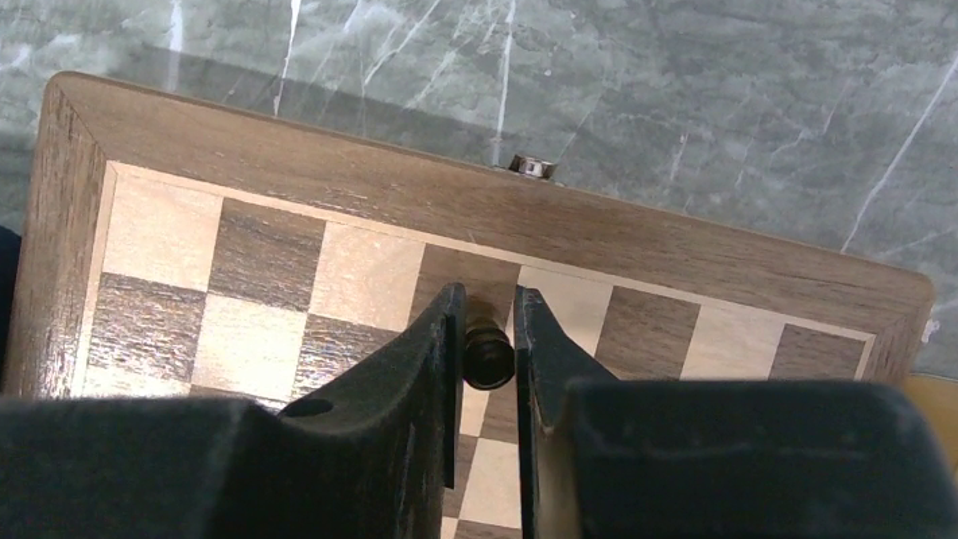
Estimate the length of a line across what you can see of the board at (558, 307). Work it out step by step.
True size ≈ 28.8 cm
Opposite edges: (26, 232), (911, 358)
Apparent size = √((911 − 26)² + (358 − 232)²) = 894 px
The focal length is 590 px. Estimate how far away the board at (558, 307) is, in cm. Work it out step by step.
Distance = focal length × true size ÷ apparent size = 590 × 28.8 ÷ 894 = 19.0 cm
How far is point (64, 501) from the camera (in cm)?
3.1
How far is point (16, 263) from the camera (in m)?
0.184
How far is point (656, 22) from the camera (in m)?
0.201
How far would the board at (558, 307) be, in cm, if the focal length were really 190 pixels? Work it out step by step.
Distance = focal length × true size ÷ apparent size = 190 × 28.8 ÷ 894 = 6.1 cm
